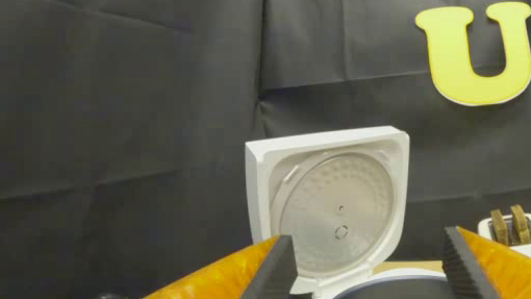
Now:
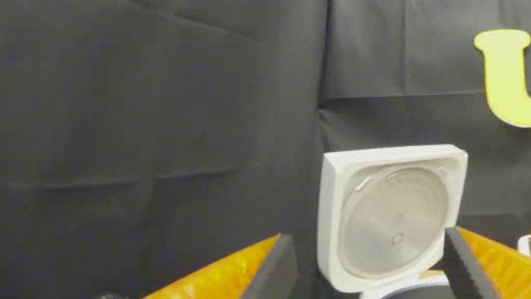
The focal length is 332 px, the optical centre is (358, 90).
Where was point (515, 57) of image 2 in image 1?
[459, 34]
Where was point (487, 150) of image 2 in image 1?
[433, 131]
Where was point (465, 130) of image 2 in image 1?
[410, 112]
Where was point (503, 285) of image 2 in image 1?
on the gripper
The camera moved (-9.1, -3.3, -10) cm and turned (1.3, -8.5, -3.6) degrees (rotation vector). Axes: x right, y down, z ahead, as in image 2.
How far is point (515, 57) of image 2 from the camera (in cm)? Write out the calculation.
Same point in image 1: (459, 34)
Lens distortion: too large to triangulate
Depth ≈ 98.9 cm
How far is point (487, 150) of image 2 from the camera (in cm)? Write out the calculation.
Same point in image 1: (433, 131)
Lens distortion: too large to triangulate
Depth ≈ 96.9 cm
